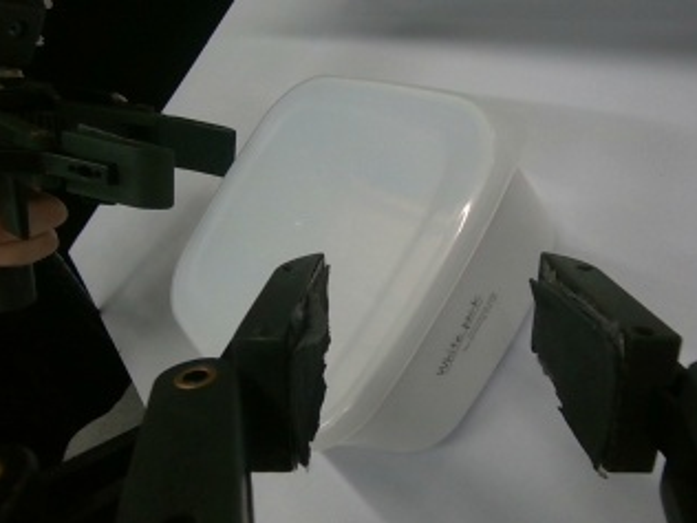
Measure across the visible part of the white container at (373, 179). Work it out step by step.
True span ≈ 12.9 cm
Edge pixels: (230, 174), (508, 341)
Apparent span = √((508 − 230)² + (341 − 174)²) = 324 px
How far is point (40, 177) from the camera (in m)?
0.181
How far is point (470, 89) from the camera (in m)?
0.233
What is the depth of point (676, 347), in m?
0.068
